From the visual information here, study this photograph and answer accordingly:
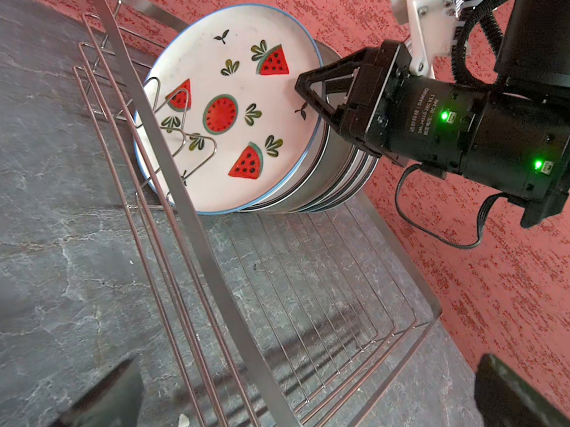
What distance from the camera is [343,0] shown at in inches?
24.79

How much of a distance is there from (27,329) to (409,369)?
1.511 ft

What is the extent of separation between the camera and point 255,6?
1.079 feet

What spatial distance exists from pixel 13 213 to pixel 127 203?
85 millimetres

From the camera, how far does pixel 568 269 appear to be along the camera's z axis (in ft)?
2.038

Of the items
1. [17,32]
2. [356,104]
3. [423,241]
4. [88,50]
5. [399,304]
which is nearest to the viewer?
[356,104]

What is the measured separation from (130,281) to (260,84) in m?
0.201

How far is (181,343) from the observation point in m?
0.284

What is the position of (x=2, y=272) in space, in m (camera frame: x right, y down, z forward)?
(-0.178, 0.033, 0.231)

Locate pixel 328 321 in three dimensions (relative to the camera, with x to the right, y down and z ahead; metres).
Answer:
(0.057, 0.125, 0.432)

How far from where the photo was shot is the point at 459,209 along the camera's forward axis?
0.747m

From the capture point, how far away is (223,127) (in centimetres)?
33.4

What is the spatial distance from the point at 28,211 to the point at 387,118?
270 millimetres

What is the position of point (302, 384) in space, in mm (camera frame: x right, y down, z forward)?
(20, 156, 345)

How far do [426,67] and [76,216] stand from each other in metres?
0.301

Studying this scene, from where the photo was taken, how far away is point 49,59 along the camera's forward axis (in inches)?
14.61

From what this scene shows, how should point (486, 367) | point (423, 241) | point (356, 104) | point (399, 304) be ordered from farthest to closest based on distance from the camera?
point (423, 241) → point (399, 304) → point (356, 104) → point (486, 367)

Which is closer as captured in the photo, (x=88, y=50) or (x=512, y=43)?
(x=512, y=43)

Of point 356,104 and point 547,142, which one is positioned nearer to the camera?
point 547,142

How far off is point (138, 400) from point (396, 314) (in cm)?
53.9

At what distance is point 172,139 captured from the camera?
1.146 feet

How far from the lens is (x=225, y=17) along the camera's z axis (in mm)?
344

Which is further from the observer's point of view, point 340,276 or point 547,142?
point 340,276
